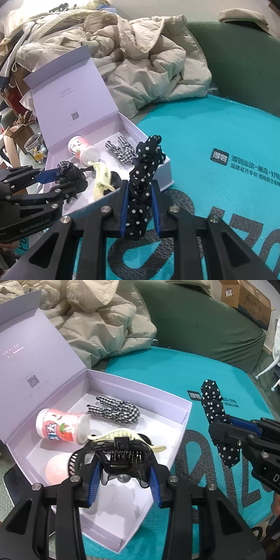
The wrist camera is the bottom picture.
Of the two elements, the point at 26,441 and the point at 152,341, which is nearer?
the point at 26,441

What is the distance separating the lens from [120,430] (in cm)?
17.2

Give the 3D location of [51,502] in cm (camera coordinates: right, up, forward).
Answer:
(-5.1, -5.0, 5.5)

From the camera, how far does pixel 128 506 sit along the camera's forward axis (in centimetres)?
15.2

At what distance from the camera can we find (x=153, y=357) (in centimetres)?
42.9

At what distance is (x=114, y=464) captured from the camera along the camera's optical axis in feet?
0.304

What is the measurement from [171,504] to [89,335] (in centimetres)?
37.5

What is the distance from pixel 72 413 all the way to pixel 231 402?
17.06 inches

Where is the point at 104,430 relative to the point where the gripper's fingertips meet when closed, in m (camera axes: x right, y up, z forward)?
(-0.046, 0.016, 0.095)

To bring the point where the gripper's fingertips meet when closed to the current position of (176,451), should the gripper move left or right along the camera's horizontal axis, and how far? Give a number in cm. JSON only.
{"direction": "right", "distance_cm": 5.9}

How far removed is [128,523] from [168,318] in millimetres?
650

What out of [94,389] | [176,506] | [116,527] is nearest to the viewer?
[176,506]

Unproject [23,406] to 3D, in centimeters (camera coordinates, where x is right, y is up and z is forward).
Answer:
(-19.0, 2.2, 15.4)

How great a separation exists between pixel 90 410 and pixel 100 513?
0.172 metres

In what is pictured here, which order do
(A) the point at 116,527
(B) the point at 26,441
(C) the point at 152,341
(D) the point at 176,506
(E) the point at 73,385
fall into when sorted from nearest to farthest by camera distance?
(D) the point at 176,506
(A) the point at 116,527
(B) the point at 26,441
(E) the point at 73,385
(C) the point at 152,341

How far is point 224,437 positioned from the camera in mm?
111

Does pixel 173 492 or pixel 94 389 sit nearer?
pixel 173 492

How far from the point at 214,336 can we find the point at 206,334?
45 mm

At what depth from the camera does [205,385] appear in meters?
0.135

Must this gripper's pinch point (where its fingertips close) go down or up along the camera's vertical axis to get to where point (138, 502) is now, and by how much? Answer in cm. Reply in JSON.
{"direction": "down", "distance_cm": 7.9}

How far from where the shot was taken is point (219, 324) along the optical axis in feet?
1.364

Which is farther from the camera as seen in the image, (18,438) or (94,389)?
(94,389)

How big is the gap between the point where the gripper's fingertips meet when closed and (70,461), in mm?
80

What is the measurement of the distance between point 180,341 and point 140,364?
287 mm

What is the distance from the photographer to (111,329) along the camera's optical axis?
300 mm

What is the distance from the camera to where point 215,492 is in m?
0.063

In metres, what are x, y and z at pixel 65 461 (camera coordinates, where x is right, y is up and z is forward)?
(-0.103, -0.059, 0.159)
